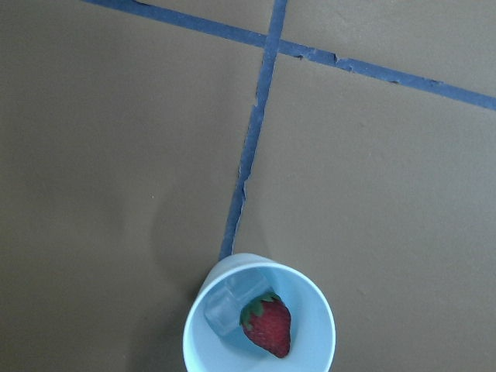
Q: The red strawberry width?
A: Around 4 cm
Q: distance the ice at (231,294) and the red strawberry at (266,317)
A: Around 3 cm
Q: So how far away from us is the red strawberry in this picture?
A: Around 24 cm
